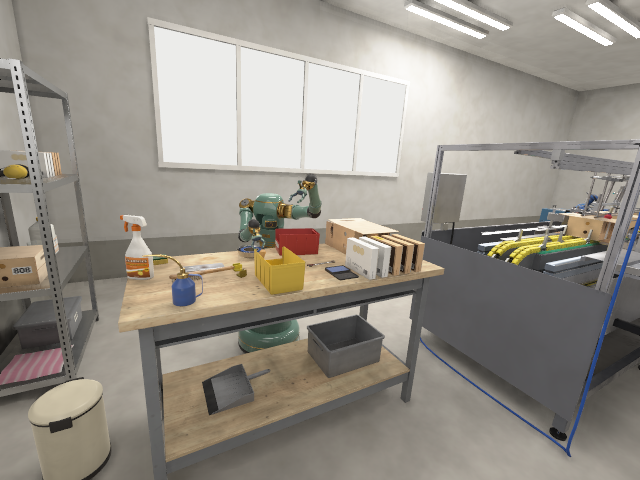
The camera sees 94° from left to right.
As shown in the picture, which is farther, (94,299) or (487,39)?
(487,39)

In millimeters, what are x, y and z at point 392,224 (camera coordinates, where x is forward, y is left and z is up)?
(5254, -1278, 273)

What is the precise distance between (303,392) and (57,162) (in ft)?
7.470

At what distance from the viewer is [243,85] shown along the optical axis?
357.3 cm

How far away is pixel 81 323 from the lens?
232.9cm

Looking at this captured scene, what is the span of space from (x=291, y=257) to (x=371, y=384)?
0.898 m

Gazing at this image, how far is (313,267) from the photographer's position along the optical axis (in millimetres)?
1528

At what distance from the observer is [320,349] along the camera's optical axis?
1717mm

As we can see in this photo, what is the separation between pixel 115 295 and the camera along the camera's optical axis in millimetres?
3025

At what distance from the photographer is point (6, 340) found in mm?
2035

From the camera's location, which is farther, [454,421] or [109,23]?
[109,23]

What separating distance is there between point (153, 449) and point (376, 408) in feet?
3.953

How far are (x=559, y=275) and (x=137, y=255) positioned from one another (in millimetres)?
2339

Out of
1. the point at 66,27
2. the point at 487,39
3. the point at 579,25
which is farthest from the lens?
the point at 487,39

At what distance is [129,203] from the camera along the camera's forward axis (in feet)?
10.930

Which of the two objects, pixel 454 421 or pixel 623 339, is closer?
pixel 454 421

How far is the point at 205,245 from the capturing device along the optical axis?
12.547 feet

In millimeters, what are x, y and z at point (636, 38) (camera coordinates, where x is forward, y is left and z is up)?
(4258, -4522, 2879)

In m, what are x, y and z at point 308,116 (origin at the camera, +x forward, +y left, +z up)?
(4.048, 0.156, 1.677)

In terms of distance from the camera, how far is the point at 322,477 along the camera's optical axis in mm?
1393

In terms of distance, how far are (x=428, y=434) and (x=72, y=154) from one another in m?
3.053

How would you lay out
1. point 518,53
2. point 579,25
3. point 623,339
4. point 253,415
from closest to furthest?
1. point 253,415
2. point 623,339
3. point 579,25
4. point 518,53

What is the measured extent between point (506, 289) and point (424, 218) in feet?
2.687
